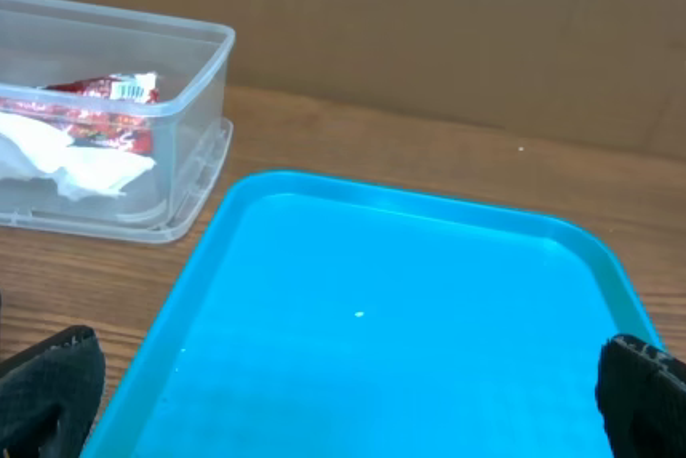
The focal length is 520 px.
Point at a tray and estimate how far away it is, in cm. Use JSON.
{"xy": [389, 321], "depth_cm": 32.7}
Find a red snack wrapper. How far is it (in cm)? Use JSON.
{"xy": [101, 128], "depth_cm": 32.0}
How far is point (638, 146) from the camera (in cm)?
61.2
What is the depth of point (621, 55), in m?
0.561
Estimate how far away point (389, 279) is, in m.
0.359
